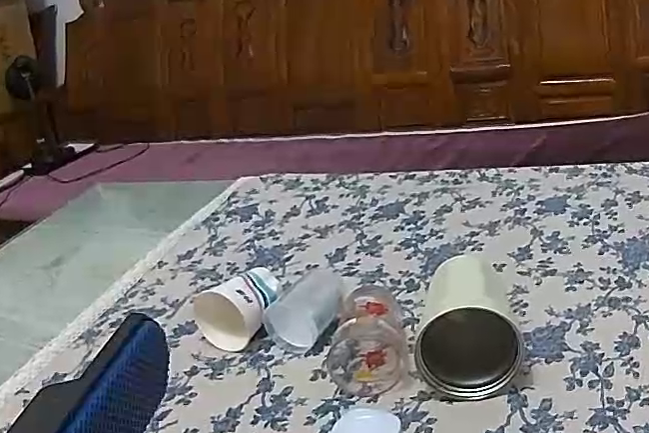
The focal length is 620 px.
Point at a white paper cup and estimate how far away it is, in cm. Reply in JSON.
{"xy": [228, 313], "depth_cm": 58.9}
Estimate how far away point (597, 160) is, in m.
1.28
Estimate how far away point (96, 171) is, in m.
1.67
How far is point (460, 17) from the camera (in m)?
1.63
